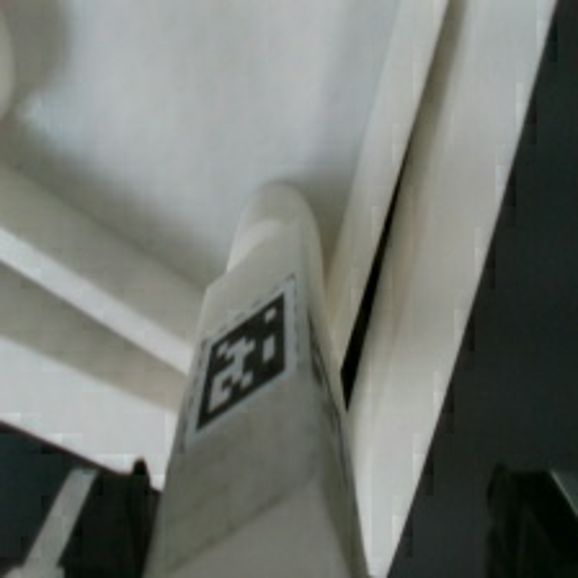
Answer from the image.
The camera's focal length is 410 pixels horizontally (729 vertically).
(1) How far from the camera would you say the surface at x=246, y=233 is?
Solution: 14.7 centimetres
(2) I'm trying to figure out if the surface at x=42, y=460 or the surface at x=243, y=246 is closer to the camera. Which?
Solution: The surface at x=243, y=246
(3) what is distance of the surface at x=432, y=463 to the camera
Solution: 17.8 centimetres
(4) Please tell me the depth of the surface at x=24, y=236 as seen from the camera.
Solution: 13.5 centimetres
(5) Estimate the camera's range to the surface at x=563, y=70.
Solution: 14.0 centimetres
(6) how far is the surface at x=432, y=463 from the surface at x=326, y=143 in real life
Solution: 9.3 centimetres
